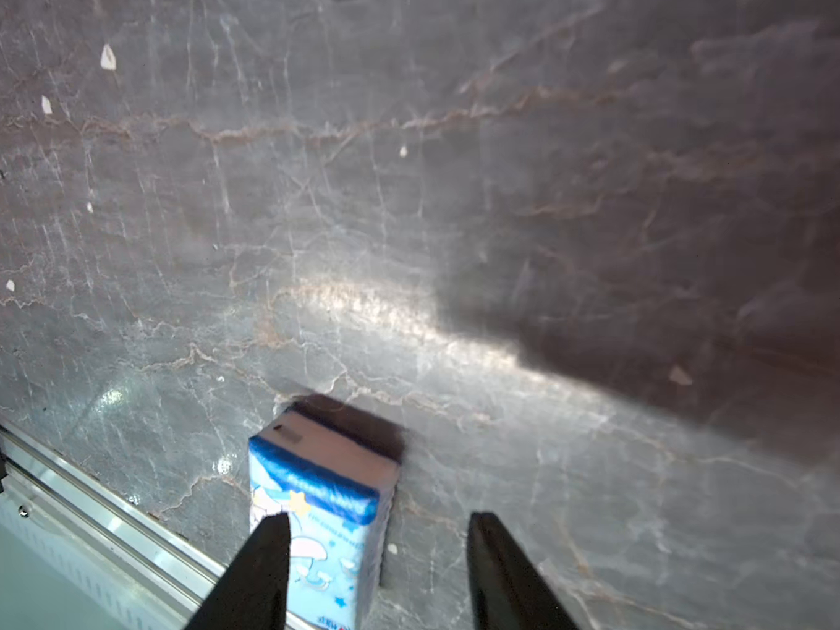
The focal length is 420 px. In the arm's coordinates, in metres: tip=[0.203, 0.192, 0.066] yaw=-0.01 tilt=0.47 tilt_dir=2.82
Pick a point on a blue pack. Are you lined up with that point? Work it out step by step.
Blue pack: pixel (319, 505)
Where the gripper would land: (448, 410)
Offset right in the picture ≈ -0.036 m
Offset up in the picture ≈ -0.030 m
Picture right, in the arm's axes = (cos(yaw), sin(yaw)) = (cos(-0.01), sin(-0.01)) = (1.000, -0.010)
Picture up, in the arm's axes = (-sin(yaw), cos(yaw)) = (0.010, 1.000)
Move = offset right × picture right + offset up × picture up = -0.036 × (1.000, -0.010) + (-0.030) × (0.010, 1.000) = (-0.036, -0.030) m
New position = tip + move = (0.203, 0.192) + (-0.036, -0.030) = (0.167, 0.162) m
Length of the move = √((-0.036)² + (-0.030)²) = 0.047 m
Lined up (within 0.02 m)? 0.047 ≥ 0.02, so no
